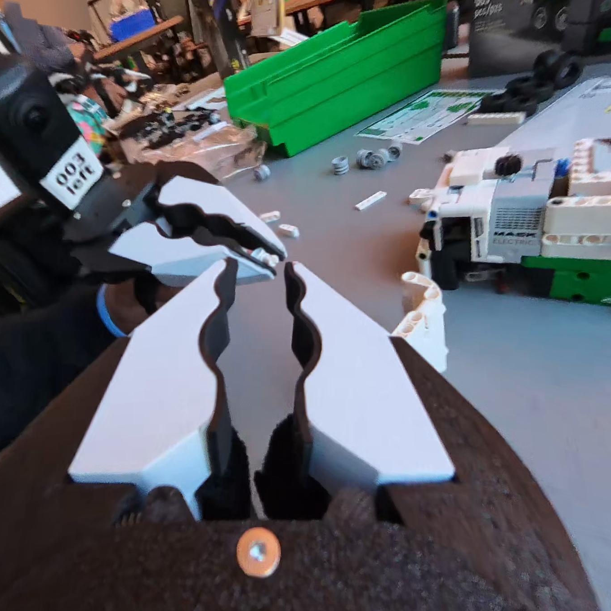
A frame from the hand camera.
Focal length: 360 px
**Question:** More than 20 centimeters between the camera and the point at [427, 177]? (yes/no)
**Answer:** yes

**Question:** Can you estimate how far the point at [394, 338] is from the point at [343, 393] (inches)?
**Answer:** Approximately 1.0 inches.

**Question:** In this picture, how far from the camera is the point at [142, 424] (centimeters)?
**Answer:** 6.9 centimeters from the camera.

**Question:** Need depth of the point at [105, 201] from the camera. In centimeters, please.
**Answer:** I'd say 22.1 centimeters.

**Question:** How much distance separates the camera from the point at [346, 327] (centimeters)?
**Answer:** It's roughly 9.9 centimeters from the lens.

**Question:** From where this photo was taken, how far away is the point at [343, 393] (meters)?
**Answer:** Roughly 0.080 meters from the viewpoint.

